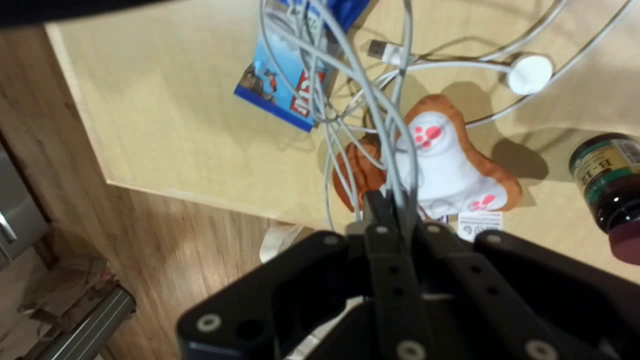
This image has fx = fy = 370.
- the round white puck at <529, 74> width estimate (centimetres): 2.9
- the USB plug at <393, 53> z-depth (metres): 0.275
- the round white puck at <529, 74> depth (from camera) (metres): 0.257
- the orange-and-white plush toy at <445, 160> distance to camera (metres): 0.253
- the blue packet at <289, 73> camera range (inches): 11.3
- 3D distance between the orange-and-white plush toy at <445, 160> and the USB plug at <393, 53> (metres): 0.090
